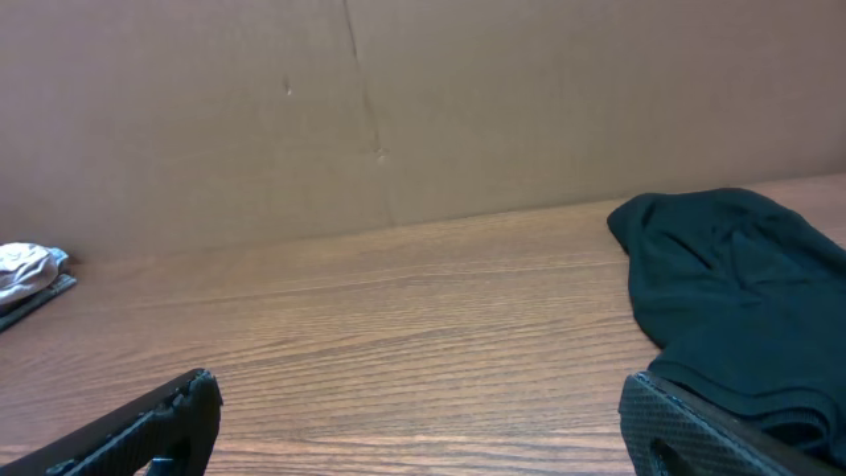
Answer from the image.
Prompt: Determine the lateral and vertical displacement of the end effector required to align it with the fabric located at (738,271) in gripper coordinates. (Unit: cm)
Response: 28.0 centimeters right; 11.3 centimeters down

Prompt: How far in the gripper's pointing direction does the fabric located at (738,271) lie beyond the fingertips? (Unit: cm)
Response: 25.8 centimeters

